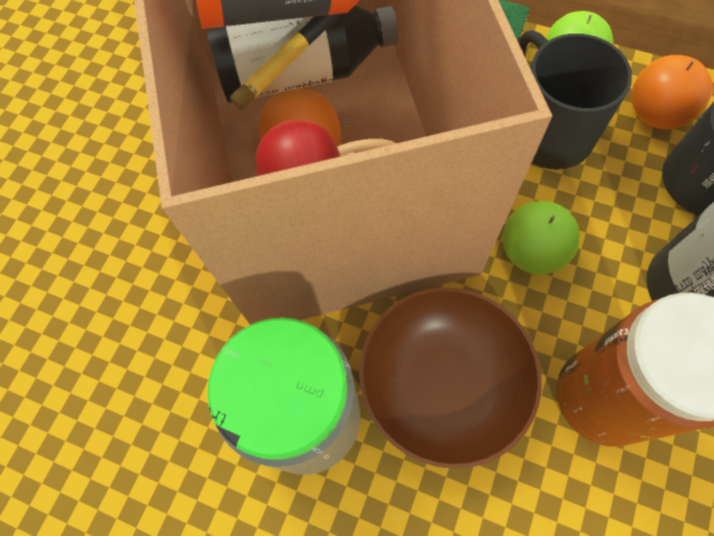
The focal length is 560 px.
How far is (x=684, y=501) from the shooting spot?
0.416m

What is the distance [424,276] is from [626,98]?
287 mm

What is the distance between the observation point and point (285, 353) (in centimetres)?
32.3

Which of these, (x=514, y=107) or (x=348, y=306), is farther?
(x=348, y=306)

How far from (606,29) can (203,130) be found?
375 mm

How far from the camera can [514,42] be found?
30.5 cm

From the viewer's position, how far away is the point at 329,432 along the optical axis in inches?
12.37

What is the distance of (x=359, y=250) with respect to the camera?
37.9 centimetres

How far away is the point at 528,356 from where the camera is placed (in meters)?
0.431

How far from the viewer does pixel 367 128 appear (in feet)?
1.797

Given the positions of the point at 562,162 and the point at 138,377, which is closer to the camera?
the point at 138,377

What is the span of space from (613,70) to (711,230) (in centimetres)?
17.3

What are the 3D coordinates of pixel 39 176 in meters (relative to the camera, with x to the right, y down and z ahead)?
(-0.306, -0.088, 0.545)

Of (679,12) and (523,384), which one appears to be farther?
(679,12)

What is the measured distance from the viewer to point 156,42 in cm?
33.6

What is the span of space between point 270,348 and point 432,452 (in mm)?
166

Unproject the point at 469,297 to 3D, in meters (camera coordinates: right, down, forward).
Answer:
(0.089, 0.023, 0.448)
